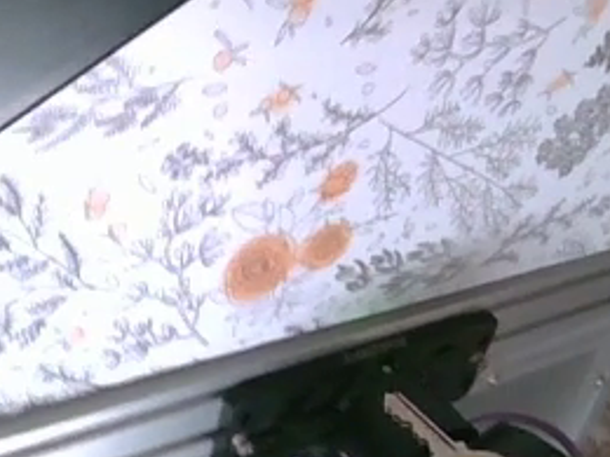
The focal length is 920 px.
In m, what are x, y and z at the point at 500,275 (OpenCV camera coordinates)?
(0.117, 0.028, 0.589)

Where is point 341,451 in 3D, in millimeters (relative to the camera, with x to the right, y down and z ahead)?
(19, 125, 533)

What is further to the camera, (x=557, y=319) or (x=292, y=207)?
(x=557, y=319)

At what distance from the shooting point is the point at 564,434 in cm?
79.0

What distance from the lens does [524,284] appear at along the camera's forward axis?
0.610 metres

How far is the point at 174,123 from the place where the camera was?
35.9 cm

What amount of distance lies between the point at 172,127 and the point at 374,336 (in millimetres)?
220

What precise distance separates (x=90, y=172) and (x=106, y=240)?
37 mm

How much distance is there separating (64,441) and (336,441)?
0.558 feet

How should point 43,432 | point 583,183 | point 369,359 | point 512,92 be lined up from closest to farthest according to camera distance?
point 43,432 < point 512,92 < point 369,359 < point 583,183

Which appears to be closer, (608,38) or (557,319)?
(608,38)

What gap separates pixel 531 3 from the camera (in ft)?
1.492

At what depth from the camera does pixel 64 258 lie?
0.363 m

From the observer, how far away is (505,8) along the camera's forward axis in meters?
0.445

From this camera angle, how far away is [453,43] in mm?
436

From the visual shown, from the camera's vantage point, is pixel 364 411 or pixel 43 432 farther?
pixel 364 411

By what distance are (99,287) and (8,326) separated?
0.042 meters

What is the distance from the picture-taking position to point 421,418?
0.505 metres

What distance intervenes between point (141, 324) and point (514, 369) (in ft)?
1.121

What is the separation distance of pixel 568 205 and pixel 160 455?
0.956 ft

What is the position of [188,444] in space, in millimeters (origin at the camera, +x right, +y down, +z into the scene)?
(-62, 113, 484)

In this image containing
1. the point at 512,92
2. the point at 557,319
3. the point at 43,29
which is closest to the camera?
the point at 43,29

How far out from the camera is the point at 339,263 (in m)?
0.478
